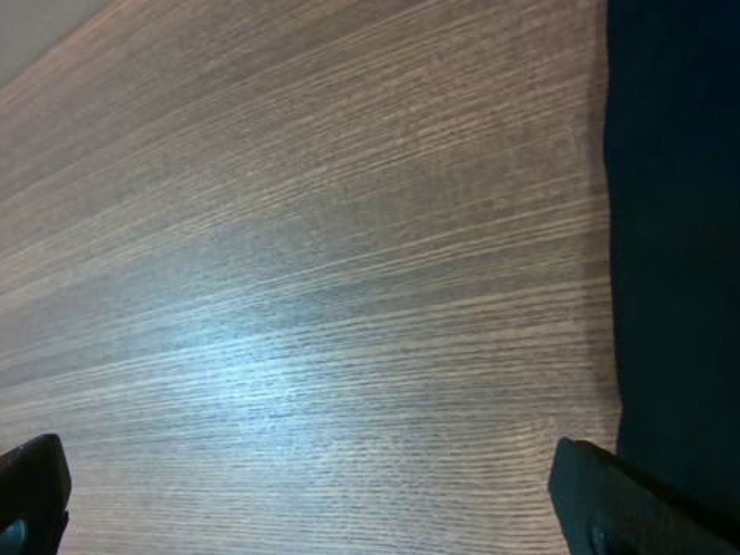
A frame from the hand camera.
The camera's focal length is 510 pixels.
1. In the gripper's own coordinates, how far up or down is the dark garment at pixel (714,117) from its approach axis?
You'd move 5.3 centimetres up.
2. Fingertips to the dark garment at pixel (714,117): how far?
15.2 centimetres from the fingertips.
